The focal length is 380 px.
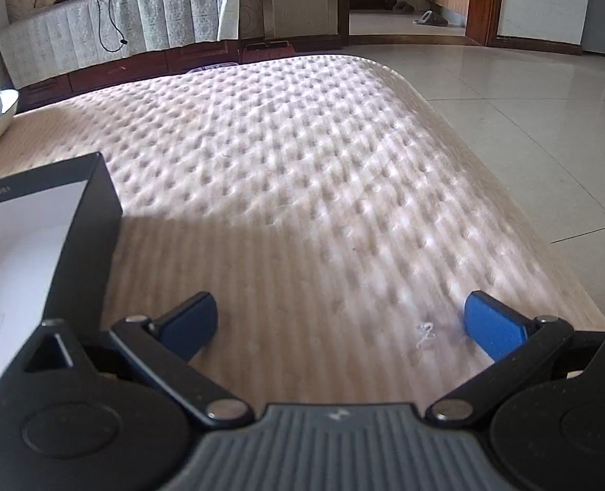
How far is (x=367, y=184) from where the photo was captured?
0.217 meters

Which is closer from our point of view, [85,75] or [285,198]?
[285,198]

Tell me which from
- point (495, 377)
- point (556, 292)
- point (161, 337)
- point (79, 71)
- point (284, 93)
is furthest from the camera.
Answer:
point (79, 71)

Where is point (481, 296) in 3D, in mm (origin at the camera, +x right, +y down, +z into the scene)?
(64, 20, 127)

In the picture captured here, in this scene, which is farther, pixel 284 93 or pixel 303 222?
pixel 284 93

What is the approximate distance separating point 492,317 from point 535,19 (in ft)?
8.850

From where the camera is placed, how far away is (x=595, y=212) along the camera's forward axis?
35.16 inches

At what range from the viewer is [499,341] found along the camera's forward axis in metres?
0.102

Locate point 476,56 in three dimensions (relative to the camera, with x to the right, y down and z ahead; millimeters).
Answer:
(994, -1083, 1868)

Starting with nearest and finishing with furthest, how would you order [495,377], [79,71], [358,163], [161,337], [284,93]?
[495,377]
[161,337]
[358,163]
[284,93]
[79,71]

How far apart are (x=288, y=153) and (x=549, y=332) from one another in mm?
202

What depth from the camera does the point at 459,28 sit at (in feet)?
7.460

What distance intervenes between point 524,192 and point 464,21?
201.2 centimetres

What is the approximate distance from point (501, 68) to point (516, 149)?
920 mm

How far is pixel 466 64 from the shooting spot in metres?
1.775

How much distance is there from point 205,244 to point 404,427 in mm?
155

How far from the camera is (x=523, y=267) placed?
0.528 feet

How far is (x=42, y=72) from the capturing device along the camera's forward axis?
1.358 metres

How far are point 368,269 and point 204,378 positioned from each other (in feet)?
0.376

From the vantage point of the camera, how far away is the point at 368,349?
143 millimetres

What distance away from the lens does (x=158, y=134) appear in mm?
283

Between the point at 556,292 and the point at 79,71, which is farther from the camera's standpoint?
the point at 79,71

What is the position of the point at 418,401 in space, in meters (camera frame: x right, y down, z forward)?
(0.040, 0.057, 0.125)
